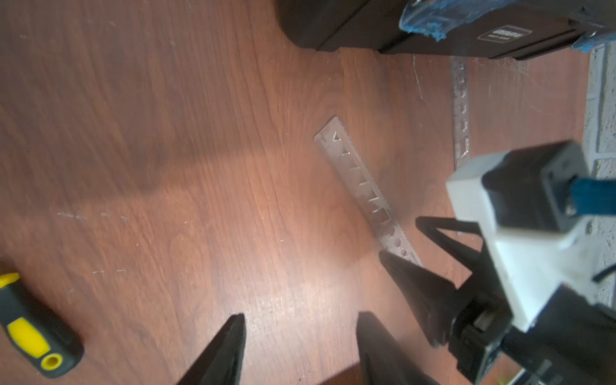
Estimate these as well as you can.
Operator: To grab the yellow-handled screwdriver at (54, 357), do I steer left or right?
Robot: left
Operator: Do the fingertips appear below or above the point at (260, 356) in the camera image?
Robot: above
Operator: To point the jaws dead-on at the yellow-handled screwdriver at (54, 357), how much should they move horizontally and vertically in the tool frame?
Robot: left: 14.2 centimetres and down: 4.4 centimetres
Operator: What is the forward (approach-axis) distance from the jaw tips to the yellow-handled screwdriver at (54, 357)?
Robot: 0.8 centimetres
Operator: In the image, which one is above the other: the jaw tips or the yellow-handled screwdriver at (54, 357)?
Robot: the jaw tips
